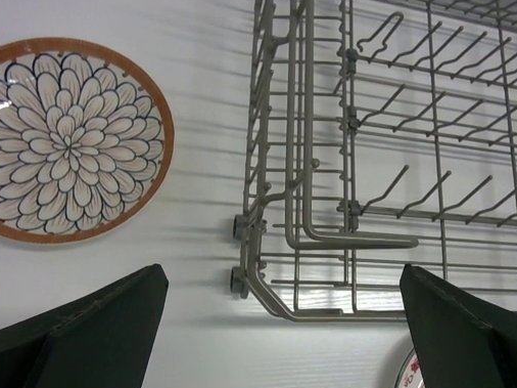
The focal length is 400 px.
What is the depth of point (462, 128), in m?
0.514
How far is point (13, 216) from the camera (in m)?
0.361
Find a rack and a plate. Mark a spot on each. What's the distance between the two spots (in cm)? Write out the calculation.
Rack: pixel (434, 118), depth ~ 49.6 cm
Plate: pixel (72, 130), depth ~ 39.3 cm
Offset across the image ~ 39.6 cm
Depth offset = 49.6 - 39.3 = 10.3 cm
Total distance = sqrt(offset across the image**2 + depth offset**2) = sqrt(39.6**2 + 10.3**2) = 40.9 cm
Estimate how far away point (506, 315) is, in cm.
9.3
